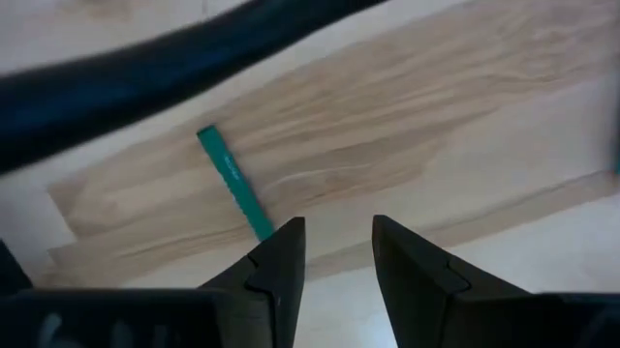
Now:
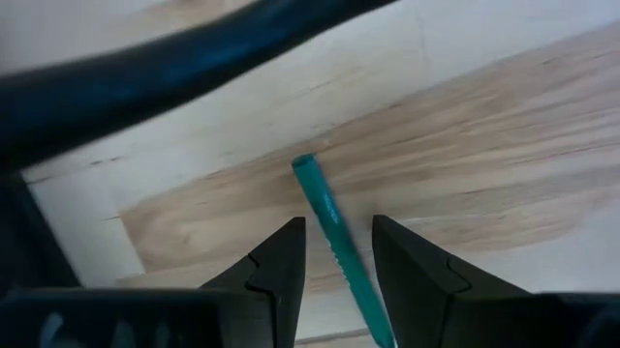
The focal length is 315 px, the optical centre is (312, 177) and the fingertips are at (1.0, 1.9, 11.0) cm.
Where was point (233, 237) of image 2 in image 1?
[156, 200]
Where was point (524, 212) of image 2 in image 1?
[385, 161]
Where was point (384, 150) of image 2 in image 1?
[273, 117]
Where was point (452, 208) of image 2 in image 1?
[331, 162]
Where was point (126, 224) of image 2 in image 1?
[54, 198]
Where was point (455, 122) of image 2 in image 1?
[325, 92]
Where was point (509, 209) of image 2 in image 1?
[374, 159]
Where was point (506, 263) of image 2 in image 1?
[376, 204]
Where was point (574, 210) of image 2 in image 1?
[421, 156]
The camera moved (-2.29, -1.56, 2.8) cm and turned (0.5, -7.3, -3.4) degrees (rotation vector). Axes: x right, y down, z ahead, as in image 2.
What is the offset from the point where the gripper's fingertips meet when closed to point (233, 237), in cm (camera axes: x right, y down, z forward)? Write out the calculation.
Same point in image 1: (156, 200)
Lens distortion: small
Corrected for the turn = (156, 200) rotated by (-0.5, 7.3, 3.4) degrees = (202, 194)
Parallax in y = 194 - 237 = -43 px
Pixels from centre = 194 - 177 = 17 px
Depth = (focal length * move down - pixels from centre * move ahead) / parallax = (315 * (-1.56) - 17 * 2.8) / (-43) = (-491.4 - 47.6) / (-43) = -539 / (-43) = 12.5 cm
Right of the camera = (x - centre x) * depth / focal length = (233 - 312) * 12.5 / 315 = -3.1 cm
Down from the camera = (y - centre y) * depth / focal length = (237 - 177) * 12.5 / 315 = 2.4 cm
Offset = (right, down, depth) - fingertips = (-3.1, 2.4, 12.5) - (1.0, 1.9, 11.0) = (-4.1, 0.5, 1.5) cm
Between the fingers? maybe
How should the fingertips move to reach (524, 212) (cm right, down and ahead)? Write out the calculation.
Same point in image 1: (385, 161)
Lens distortion: small
Corrected for the turn = (385, 161) rotated by (-0.5, 7.3, 3.4) degrees = (430, 169)
Parallax in x = 430 - 524 = -94 px
Pixels from centre = 430 - 312 = 118 px
Depth = (focal length * move right - pixels from centre * move ahead) / parallax = (315 * (-2.29) - 118 * 2.8) / (-94) = (-721.35 - 330.4) / (-94) = -1051.75 / (-94) = 11.2 cm
Right of the camera ~ 7.7 cm
Down from the camera ~ 1.3 cm
Offset = (right, down, depth) - fingertips = (7.7, 1.3, 11.2) - (1.0, 1.9, 11.0) = (6.7, -0.6, 0.2) cm
Between the fingers? no
